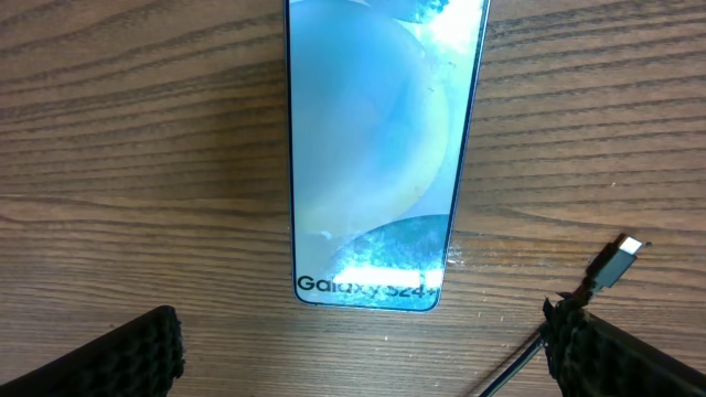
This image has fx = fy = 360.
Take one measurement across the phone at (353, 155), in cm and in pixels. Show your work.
True span ≈ 7.4 cm
Endpoints: (289, 155), (462, 155)
Apparent span = 462 - 289 = 173 px
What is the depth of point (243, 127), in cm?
16.0
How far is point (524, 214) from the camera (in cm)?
17.1
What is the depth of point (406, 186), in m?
0.159
